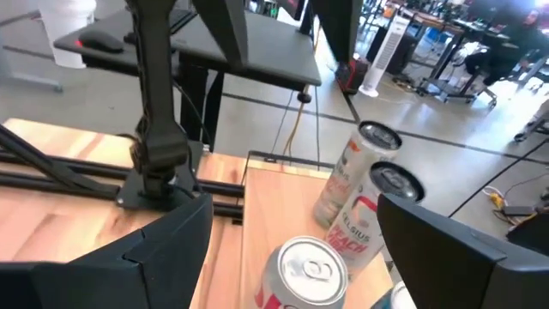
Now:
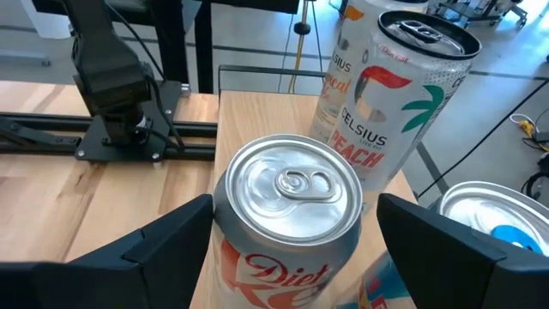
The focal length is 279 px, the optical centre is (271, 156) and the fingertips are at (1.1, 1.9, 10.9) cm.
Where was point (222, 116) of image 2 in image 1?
[249, 194]
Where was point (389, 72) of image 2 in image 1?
[373, 203]
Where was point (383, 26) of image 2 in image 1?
[371, 174]
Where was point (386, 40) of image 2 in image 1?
[373, 185]
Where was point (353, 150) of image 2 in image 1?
[348, 241]
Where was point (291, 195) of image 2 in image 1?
[310, 275]
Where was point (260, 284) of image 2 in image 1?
out of view
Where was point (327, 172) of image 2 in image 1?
[330, 263]
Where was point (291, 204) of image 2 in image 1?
[310, 280]
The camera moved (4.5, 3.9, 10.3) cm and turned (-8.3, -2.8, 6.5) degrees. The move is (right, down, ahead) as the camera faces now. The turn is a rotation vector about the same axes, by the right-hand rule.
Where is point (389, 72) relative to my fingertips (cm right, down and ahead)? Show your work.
Same point in image 1: (373, 203)
Lens distortion: small
Corrected for the turn = (373, 203) rotated by (8.3, 2.8, -6.5) degrees = (390, 150)
Parallax in y = 150 - 72 = 78 px
Pixels from centre = 150 - 156 = -6 px
Depth = (focal length * move down - pixels from centre * move ahead) / parallax = (279 * 3.9 - (-6) * 10.3) / 78 = (1088.1 - (-61.8)) / 78 = 1149.9 / 78 = 14.7 cm
Right of the camera = (x - centre x) * depth / focal length = (389 - 271) * 14.7 / 279 = 6.2 cm
Down from the camera = (y - centre y) * depth / focal length = (72 - 156) * 14.7 / 279 = -4.4 cm
Offset = (right, down, depth) - fingertips = (6.2, -4.4, 14.7) - (1.1, 1.9, 10.9) = (5.1, -6.3, 3.8) cm
Between the fingers? no
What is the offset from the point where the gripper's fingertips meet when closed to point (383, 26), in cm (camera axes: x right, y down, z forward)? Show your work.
Same point in image 1: (371, 174)
Lens distortion: small
Corrected for the turn = (371, 174) rotated by (8.3, 2.8, -6.5) degrees = (386, 121)
Parallax in y = 121 - 26 = 95 px
Pixels from centre = 121 - 156 = -35 px
Depth = (focal length * move down - pixels from centre * move ahead) / parallax = (279 * 3.9 - (-35) * 10.3) / 95 = (1088.1 - (-360.5)) / 95 = 1448.6 / 95 = 15.2 cm
Right of the camera = (x - centre x) * depth / focal length = (383 - 271) * 15.2 / 279 = 6.1 cm
Down from the camera = (y - centre y) * depth / focal length = (26 - 156) * 15.2 / 279 = -7.1 cm
Offset = (right, down, depth) - fingertips = (6.1, -7.1, 15.2) - (1.1, 1.9, 10.9) = (5.0, -9.0, 4.3) cm
Between the fingers? no
